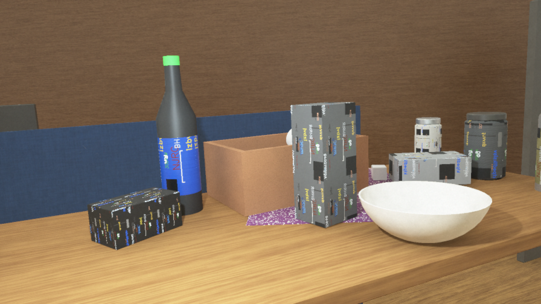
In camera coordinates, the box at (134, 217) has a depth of 25.0 inches.
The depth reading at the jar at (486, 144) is 35.8 inches.
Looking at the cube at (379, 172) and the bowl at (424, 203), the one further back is the cube.
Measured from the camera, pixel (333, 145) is 25.8 inches away.
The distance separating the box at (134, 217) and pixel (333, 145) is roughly 13.3 inches.
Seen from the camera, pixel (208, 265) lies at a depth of 21.5 inches.
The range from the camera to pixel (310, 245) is 23.5 inches.
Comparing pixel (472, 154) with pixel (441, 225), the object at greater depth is pixel (472, 154).
